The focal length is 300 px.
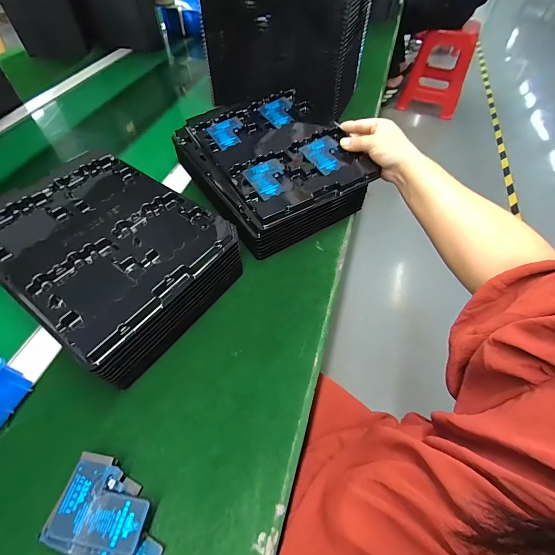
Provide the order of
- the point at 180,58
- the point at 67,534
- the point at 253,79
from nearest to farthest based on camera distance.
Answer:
the point at 67,534 → the point at 253,79 → the point at 180,58

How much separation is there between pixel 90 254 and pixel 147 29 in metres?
0.92

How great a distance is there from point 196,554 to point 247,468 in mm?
72

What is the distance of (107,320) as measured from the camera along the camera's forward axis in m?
0.29

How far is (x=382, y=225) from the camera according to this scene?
120.3 centimetres

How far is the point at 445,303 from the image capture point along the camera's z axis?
109.0 centimetres

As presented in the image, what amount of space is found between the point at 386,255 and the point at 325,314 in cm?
97.8

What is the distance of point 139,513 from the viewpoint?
9.67 inches

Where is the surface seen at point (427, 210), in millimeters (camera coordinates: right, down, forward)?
(205, -91, 409)

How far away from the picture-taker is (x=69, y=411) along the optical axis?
314 millimetres

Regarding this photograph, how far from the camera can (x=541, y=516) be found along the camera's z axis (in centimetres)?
16.8

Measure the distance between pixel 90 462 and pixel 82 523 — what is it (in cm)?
4.2

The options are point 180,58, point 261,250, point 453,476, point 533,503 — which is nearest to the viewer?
point 533,503

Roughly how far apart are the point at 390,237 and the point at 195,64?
97.1 cm

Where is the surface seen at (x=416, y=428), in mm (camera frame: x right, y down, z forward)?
(173, 188, 372)

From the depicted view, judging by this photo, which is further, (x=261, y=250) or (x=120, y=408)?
(x=261, y=250)

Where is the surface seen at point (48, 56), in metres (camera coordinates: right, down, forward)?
(-0.674, -0.652, 0.881)

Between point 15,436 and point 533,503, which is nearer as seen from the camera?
point 533,503

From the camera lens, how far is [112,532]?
0.24 meters

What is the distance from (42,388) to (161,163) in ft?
1.45

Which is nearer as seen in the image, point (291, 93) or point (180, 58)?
point (291, 93)

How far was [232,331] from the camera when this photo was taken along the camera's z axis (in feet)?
1.21

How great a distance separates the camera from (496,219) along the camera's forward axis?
1.219 ft
